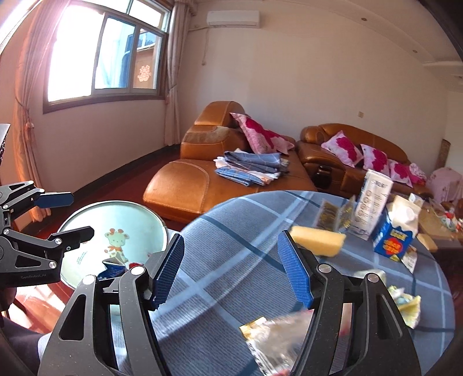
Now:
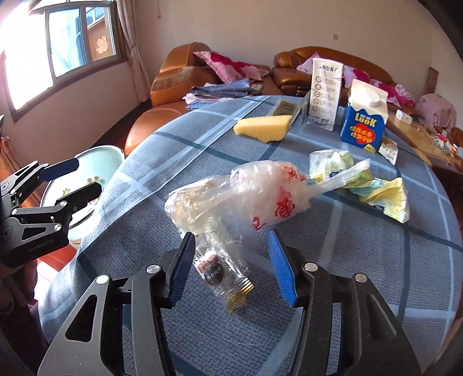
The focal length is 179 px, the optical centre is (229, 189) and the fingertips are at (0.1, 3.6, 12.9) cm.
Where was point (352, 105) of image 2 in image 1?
[392, 222]
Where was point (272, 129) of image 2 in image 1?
[327, 247]
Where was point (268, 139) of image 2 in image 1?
[320, 253]
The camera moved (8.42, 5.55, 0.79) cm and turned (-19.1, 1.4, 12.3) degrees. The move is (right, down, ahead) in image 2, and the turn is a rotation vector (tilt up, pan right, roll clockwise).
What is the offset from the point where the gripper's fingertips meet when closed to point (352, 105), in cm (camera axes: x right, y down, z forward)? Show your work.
In image 1: (392, 222)
Lens distortion: too large to triangulate
Depth by eye ≈ 20.3 cm
Right of the camera ≈ 18.9 cm
Down from the camera ≈ -13.0 cm
From the fingertips = (right, down, depth) − fingertips = (18.9, -13.0, 20.3) − (0.1, 3.6, 12.9) = (18.8, -16.6, 7.4) cm
Between the fingers? no
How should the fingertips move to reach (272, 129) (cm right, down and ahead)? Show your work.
In image 1: (327, 247)
Lens distortion: too large to triangulate
Depth by eye ≈ 22.5 cm
Right of the camera ≈ 5.8 cm
Down from the camera ≈ -8.1 cm
From the fingertips = (right, down, depth) − fingertips = (5.8, -8.1, 22.5) − (0.1, 3.6, 12.9) = (5.7, -11.7, 9.6) cm
Between the fingers? no
